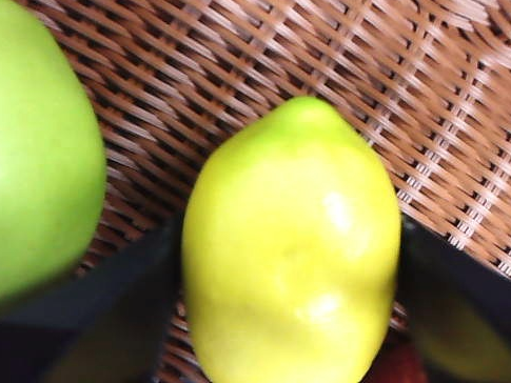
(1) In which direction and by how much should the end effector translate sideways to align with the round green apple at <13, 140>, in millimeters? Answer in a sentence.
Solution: Taken left-right from the claw, the round green apple at <13, 140> is located 55 millimeters to the left.
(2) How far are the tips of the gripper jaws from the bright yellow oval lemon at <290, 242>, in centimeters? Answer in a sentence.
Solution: The bright yellow oval lemon at <290, 242> lies roughly 3.2 centimeters from the fingertips.
